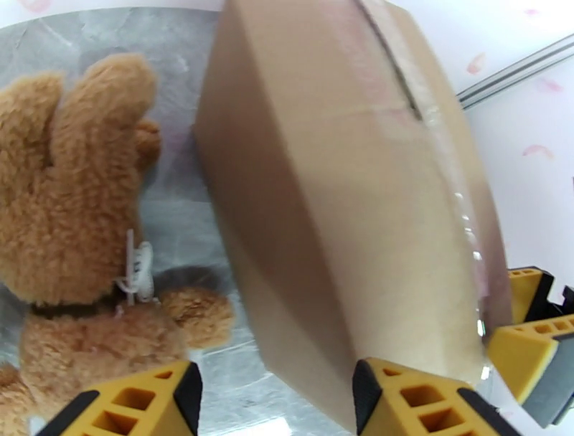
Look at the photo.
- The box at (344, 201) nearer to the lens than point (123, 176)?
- Yes
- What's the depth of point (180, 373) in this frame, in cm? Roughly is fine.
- About 8 cm
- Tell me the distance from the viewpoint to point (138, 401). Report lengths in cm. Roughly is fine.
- About 7 cm
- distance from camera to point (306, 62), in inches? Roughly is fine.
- About 4 in
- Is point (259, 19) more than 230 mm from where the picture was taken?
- No
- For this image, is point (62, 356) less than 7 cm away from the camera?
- No
